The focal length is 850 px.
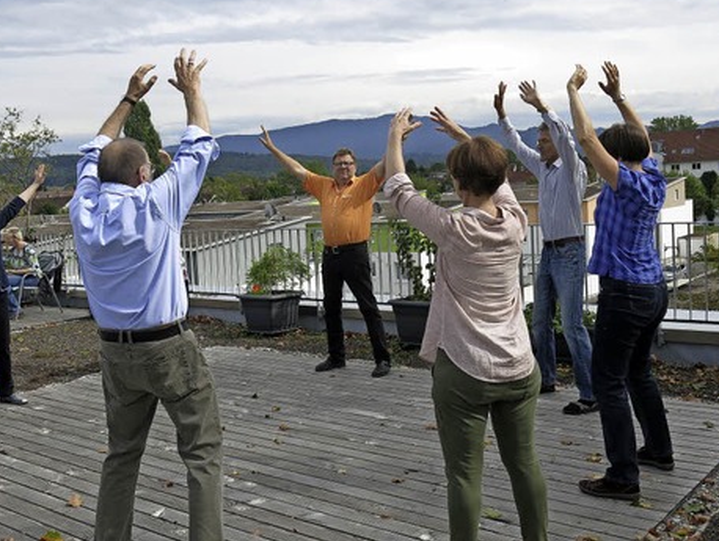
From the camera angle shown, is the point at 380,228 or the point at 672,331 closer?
the point at 672,331

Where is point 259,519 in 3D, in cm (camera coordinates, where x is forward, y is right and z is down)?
(418, -49, 123)

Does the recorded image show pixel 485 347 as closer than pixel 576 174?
Yes

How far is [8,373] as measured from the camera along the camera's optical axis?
675 centimetres

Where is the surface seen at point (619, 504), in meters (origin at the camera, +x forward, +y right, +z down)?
(4.27, 1.28, 1.15)

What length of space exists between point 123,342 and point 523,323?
1536 mm

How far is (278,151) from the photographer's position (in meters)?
7.23

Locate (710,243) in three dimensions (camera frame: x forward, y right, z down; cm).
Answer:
(748, 302, -23)

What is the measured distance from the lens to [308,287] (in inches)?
407

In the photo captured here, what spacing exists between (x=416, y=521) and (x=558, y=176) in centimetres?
269

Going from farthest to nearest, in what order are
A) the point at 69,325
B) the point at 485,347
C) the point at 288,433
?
the point at 69,325, the point at 288,433, the point at 485,347

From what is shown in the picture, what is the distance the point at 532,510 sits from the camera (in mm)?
3422

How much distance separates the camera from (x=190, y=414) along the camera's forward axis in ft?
10.5

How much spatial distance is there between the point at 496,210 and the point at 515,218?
3.5 inches

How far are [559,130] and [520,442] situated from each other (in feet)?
8.89

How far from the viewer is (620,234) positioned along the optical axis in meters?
4.19

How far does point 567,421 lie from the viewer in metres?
5.69

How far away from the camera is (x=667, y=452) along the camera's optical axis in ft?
15.4

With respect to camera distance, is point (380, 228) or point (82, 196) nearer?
point (82, 196)

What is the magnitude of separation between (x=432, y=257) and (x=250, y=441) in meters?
4.08

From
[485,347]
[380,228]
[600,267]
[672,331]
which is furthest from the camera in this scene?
[380,228]

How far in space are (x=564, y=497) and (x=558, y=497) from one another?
1.2 inches

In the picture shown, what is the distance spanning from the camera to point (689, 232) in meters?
7.61
